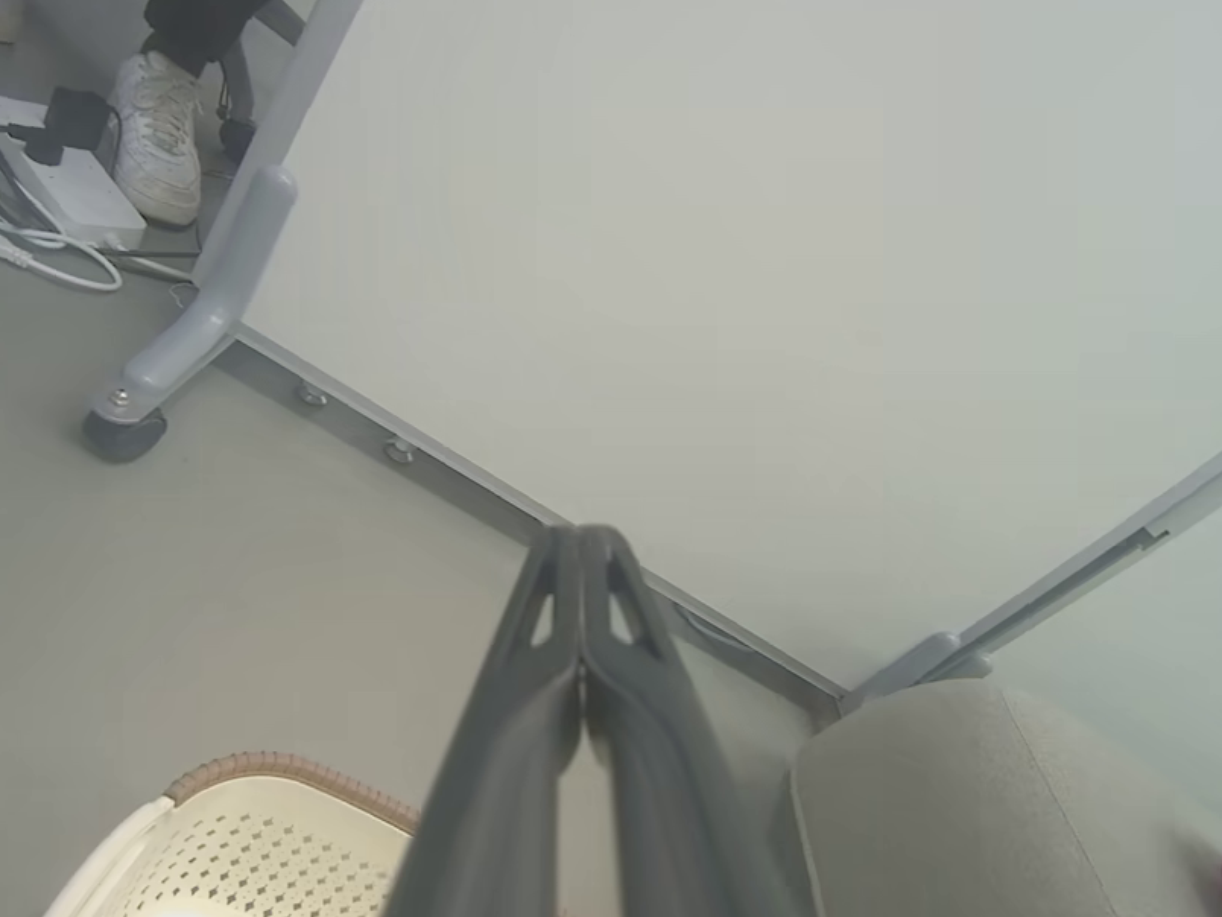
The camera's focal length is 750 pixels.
- Which side of the image is free of the basket seen at [216, 911], left or right?
- Right
- If you scatter-plot the objects' pixel coordinates on matplotlib's default y-up axes without inverting them, which of the white shoe or the caster wheel is plotted higher?
- The caster wheel
- In a NumPy image array indexed as img[row, col] with row 0 at the top, is the row index of the caster wheel smaller than that of the white shoe?
- No
